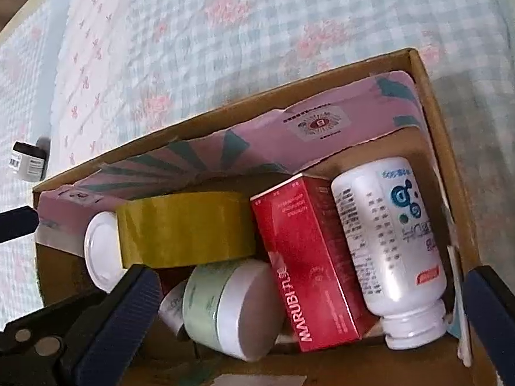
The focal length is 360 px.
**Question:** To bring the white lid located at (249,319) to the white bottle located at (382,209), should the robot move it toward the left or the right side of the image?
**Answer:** right

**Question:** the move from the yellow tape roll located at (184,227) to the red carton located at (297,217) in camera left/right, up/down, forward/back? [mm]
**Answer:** right by 66mm, up by 6mm, forward by 10mm

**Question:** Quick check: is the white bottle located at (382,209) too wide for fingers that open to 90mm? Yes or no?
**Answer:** no

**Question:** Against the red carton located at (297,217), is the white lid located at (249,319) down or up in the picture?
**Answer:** down

